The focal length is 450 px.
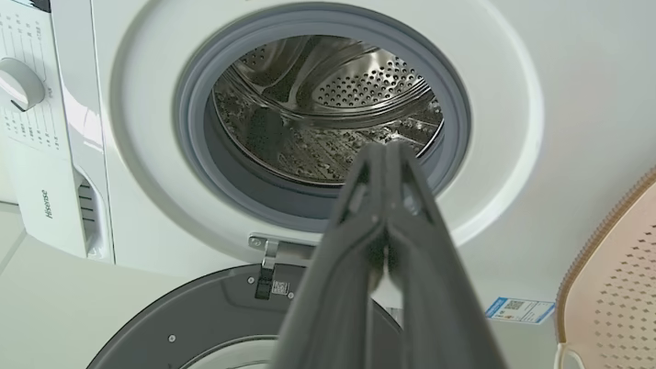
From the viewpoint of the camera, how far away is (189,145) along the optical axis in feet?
1.858

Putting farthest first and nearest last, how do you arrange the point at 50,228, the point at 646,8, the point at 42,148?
the point at 50,228 → the point at 42,148 → the point at 646,8

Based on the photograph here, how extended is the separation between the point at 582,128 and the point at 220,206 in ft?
1.546

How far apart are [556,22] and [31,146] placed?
60.0 cm

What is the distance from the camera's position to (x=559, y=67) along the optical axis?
434mm

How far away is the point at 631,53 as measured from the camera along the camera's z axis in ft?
1.373

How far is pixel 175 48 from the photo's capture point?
0.468 metres

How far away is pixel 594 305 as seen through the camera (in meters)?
0.576

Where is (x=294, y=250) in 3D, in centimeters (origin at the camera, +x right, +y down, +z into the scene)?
(-4.9, 9.4, 69.1)

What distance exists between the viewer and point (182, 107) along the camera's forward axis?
0.520 meters

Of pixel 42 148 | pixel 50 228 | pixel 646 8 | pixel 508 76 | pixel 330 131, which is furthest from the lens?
pixel 330 131

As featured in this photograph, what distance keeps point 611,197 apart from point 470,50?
0.300 metres

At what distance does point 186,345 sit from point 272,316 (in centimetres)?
10.8

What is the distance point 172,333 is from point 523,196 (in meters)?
0.478

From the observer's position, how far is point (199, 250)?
2.243 ft

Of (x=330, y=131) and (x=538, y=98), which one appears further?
(x=330, y=131)

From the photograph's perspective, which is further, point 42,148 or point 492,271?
point 492,271

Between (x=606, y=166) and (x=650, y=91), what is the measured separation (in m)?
0.112

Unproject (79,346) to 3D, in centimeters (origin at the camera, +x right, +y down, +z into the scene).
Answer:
(-54.2, 35.2, 109.7)

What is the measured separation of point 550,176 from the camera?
546 mm

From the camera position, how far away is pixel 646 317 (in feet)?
1.868

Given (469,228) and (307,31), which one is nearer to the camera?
(307,31)

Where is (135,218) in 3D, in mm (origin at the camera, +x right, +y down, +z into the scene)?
(-253, 42, 638)
